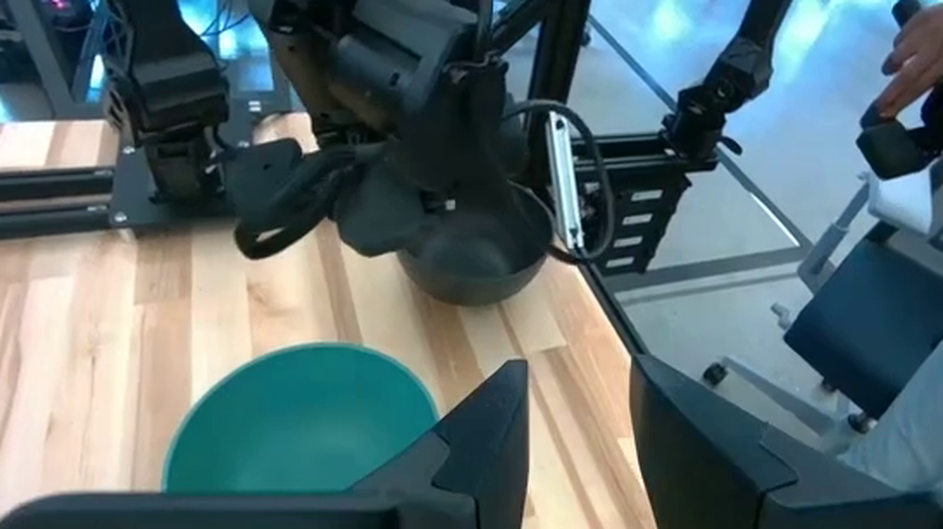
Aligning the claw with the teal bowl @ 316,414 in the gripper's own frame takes 15.8 cm to the left and 16.3 cm down.
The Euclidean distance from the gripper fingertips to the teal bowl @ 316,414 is 32.9 cm.
